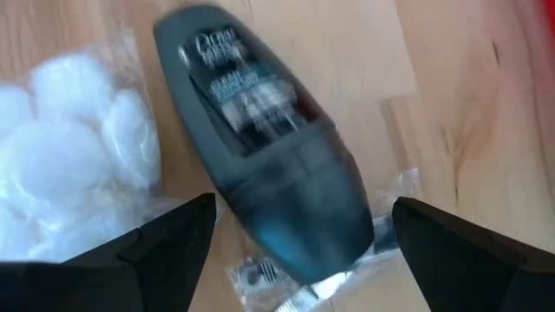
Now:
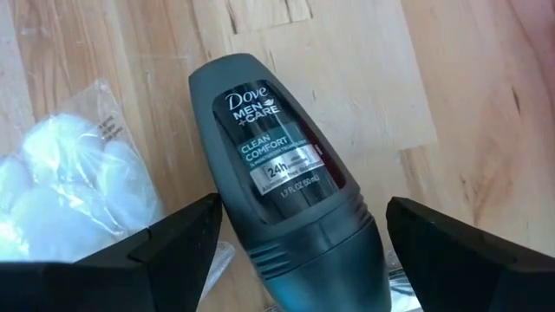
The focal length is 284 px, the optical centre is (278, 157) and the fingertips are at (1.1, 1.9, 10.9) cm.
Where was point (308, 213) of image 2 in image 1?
[280, 143]
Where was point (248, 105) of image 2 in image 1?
[216, 45]
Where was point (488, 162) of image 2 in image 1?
[468, 113]
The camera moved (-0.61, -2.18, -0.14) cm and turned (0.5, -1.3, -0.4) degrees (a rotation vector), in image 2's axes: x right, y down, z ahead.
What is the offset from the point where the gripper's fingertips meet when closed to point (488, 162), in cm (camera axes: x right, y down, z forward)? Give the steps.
Match in image 1: (468, 113)
Lens distortion: small
Corrected for the turn = (468, 113) rotated by (-0.5, 1.3, 0.4) degrees = (478, 116)
Shift in y = 116 - 162 = -46 px
Pixels from centre = 116 - 157 = -41 px
Depth = (focal length × move down - pixels from centre × move ahead) / shift = (284 × (-2.18) - (-41) × (-0.14)) / (-46) = (-619.12 - 5.74) / (-46) = -624.86 / (-46) = 13.6 cm
Right of the camera = (x - centre x) × depth / focal length = (488 - 278) × 13.6 / 284 = 10.1 cm
Down from the camera = (y - centre y) × depth / focal length = (162 - 157) × 13.6 / 284 = 0.2 cm
From the fingertips = (right, down, depth) - fingertips = (10.1, 0.2, 13.6) - (1.1, 1.9, 10.9) = (9.0, -1.7, 2.7) cm
Would the fingertips close on that exact spot? no
